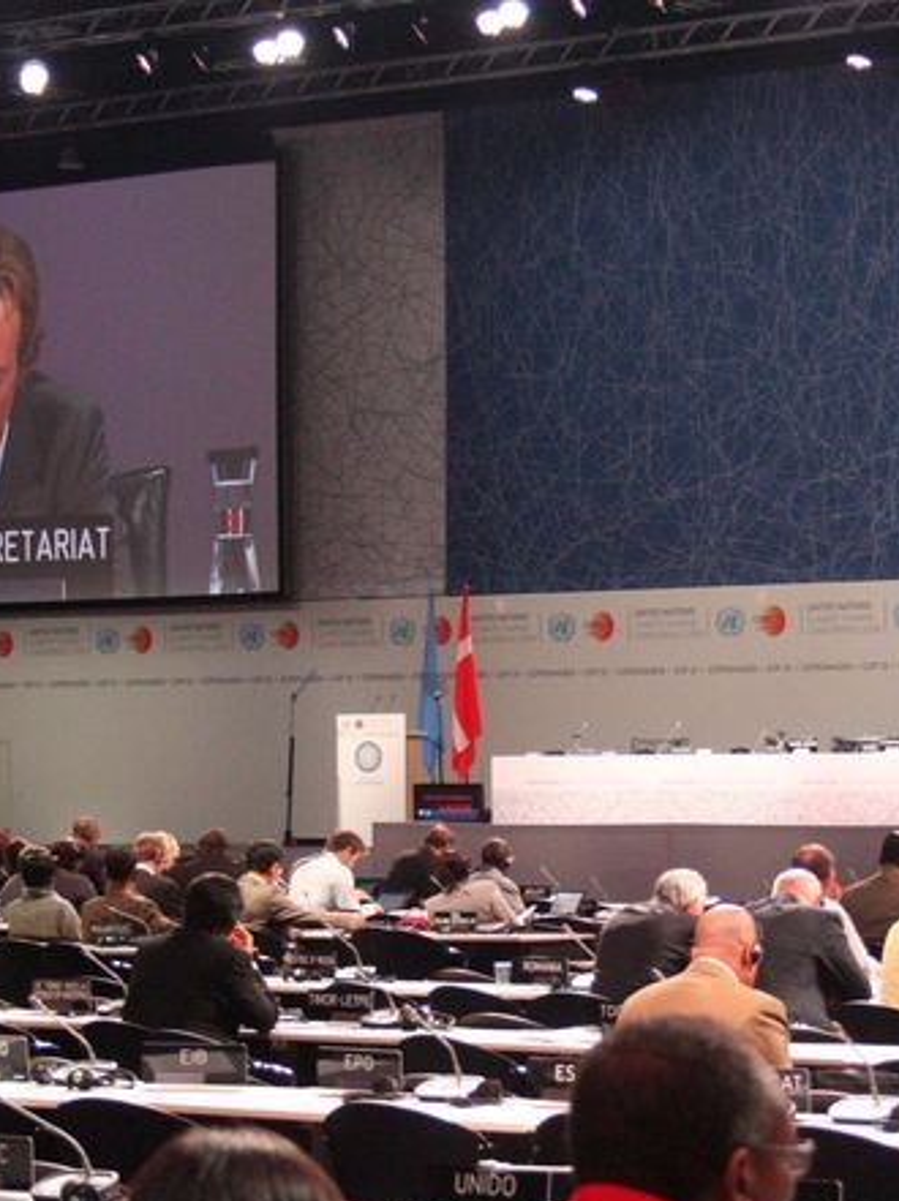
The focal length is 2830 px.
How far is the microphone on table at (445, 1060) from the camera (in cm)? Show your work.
Edges: (398, 1020), (504, 1092)
Real span across the line of sight: about 31.2 cm
Span in the image = sqrt((504 - 398)^2 + (1092 - 1020)^2) = 128 px
Distance = focal length * real span / span in the image = 2830 * 31.2 / 128 = 689.8 cm
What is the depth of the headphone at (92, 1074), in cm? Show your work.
Edges: (31, 1072), (139, 1080)
Real span across the line of sight: about 28.0 cm
Span in the image = sqrt((139 - 31)^2 + (1080 - 1072)^2) = 108 px
Distance = focal length * real span / span in the image = 2830 * 28.0 / 108 = 733.7 cm
